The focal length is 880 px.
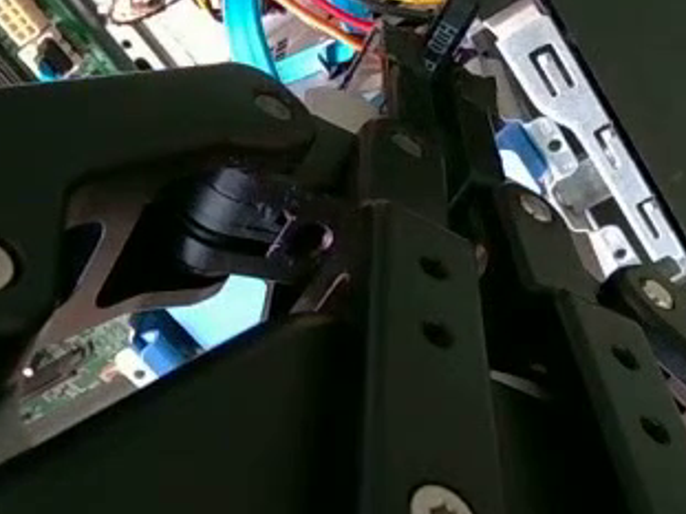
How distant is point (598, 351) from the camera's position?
94 mm

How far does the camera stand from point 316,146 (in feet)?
0.39

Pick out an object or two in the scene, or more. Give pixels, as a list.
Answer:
- blue flat cable (256, 20)

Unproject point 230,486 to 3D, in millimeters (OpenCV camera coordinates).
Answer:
(-9, 17, 70)

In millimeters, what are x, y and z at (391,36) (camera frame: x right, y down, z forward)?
(9, -41, 159)

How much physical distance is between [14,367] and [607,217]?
0.556 feet

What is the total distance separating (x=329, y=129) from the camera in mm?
122

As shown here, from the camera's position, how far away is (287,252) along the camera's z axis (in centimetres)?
11.2

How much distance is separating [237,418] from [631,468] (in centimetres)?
3.5

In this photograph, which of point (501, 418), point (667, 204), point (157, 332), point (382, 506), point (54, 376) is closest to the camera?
point (382, 506)

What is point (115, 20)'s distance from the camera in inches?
13.24

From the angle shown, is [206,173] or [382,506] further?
[206,173]

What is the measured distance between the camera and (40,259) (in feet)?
0.25

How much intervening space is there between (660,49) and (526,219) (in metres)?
0.07

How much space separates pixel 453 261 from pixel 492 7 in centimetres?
9.5

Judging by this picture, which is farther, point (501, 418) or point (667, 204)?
point (667, 204)

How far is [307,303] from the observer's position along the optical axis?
0.11 metres

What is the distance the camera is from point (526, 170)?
0.20 metres
